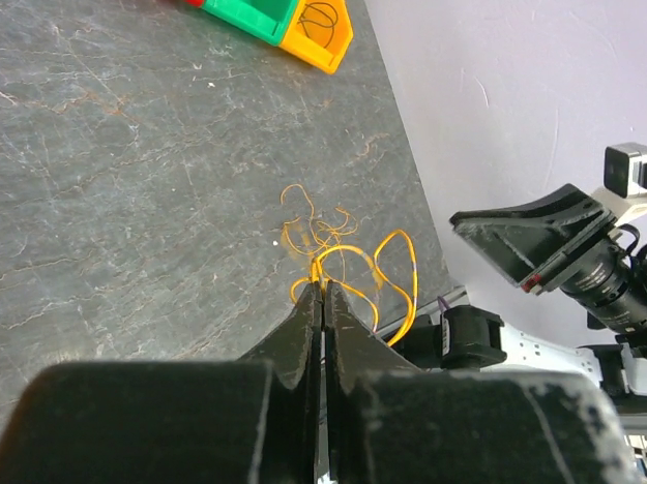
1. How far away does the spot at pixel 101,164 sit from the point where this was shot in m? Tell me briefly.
About 0.357 m.
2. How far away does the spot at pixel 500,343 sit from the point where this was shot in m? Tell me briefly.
About 0.530 m.
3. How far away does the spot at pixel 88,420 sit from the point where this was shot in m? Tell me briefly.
About 0.031 m.
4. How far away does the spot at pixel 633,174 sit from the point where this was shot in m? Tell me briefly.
About 0.332 m.
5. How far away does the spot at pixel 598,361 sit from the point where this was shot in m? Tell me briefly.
About 0.559 m.
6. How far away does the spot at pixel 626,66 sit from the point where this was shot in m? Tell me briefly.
About 0.662 m.
